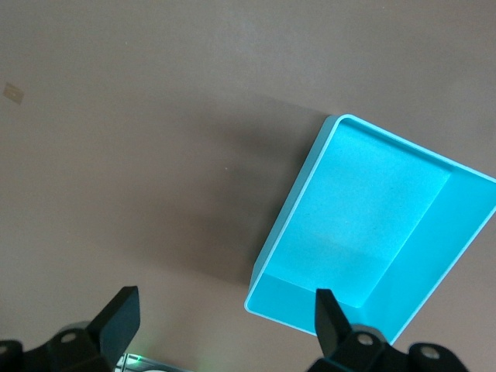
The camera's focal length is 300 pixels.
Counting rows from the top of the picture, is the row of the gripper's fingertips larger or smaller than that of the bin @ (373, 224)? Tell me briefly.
The row number is larger for the gripper's fingertips.
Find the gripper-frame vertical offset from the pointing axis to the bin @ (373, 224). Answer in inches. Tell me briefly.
The gripper should go 1.7 in down.
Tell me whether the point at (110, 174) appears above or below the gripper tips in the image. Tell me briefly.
The point at (110, 174) appears above the gripper tips in the image.
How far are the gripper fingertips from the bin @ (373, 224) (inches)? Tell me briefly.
I estimate 15.9 in.
